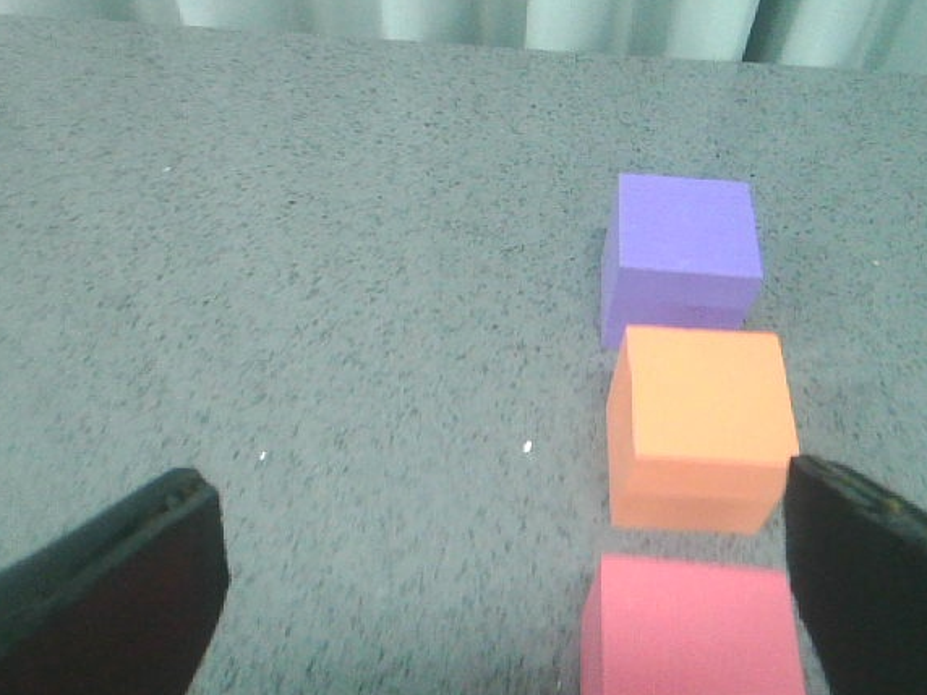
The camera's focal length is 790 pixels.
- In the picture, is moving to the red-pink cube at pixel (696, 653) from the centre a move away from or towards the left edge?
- Away from.
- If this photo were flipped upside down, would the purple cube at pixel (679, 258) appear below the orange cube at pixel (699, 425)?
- Yes.
